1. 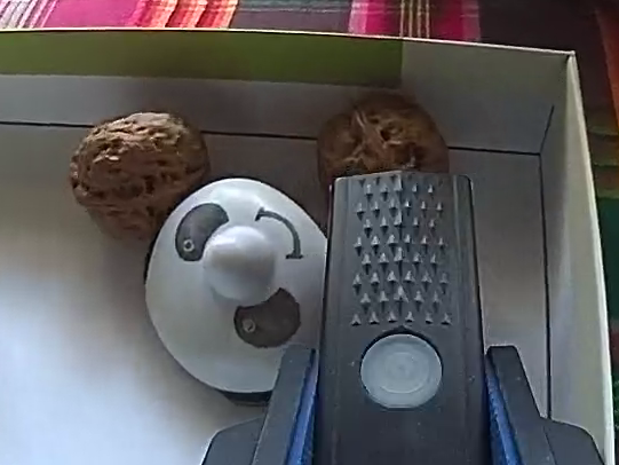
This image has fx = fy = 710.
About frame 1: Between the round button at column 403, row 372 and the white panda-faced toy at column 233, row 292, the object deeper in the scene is the white panda-faced toy.
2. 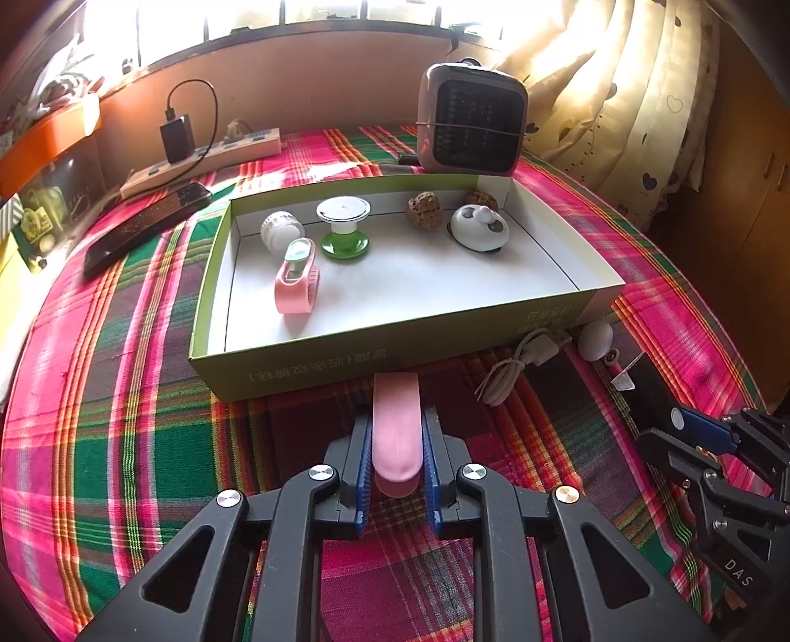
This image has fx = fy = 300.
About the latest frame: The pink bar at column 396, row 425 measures 0.7 inches across.
